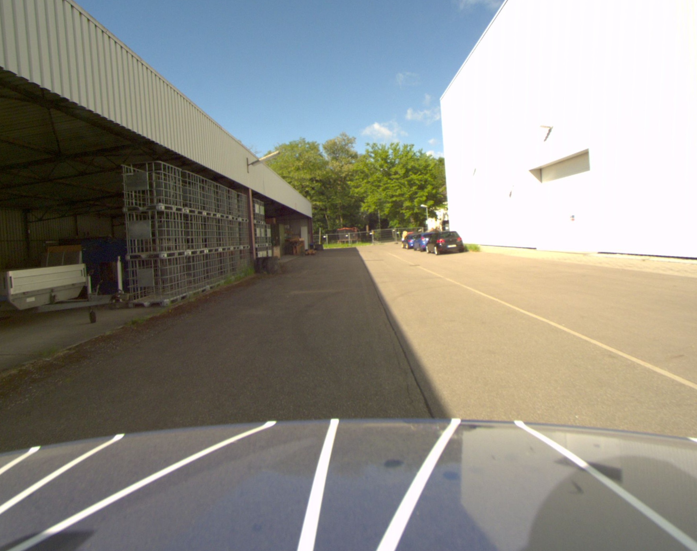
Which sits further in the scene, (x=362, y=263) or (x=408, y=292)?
(x=362, y=263)

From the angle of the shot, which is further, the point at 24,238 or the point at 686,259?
the point at 24,238

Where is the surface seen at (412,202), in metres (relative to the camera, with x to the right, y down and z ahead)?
(9.09, -10.57, 51.17)

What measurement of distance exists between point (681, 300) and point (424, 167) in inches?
1859

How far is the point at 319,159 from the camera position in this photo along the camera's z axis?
51.3 metres

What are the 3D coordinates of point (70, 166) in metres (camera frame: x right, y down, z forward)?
(-11.00, -4.30, 13.42)

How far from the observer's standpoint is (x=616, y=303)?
7357 millimetres

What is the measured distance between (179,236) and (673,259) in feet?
48.2

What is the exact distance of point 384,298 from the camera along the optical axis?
9482mm

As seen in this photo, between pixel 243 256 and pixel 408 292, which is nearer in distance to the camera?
pixel 408 292

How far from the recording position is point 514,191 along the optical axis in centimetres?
2146

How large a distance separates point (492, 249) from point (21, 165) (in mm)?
24703

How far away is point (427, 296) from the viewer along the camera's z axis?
31.7 ft

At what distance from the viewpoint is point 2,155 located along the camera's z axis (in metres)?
11.2

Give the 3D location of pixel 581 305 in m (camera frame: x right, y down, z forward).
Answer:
(4.75, 0.58, 7.62)

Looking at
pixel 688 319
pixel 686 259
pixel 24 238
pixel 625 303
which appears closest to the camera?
pixel 688 319

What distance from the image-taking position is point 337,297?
32.7 feet

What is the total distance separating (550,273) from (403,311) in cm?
683

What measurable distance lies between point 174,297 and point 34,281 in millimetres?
3540

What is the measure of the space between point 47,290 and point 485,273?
12781 millimetres

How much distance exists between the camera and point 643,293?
820cm

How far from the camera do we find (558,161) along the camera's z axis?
16673mm

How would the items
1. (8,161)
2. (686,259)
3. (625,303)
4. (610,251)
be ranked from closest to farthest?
1. (625,303)
2. (686,259)
3. (8,161)
4. (610,251)
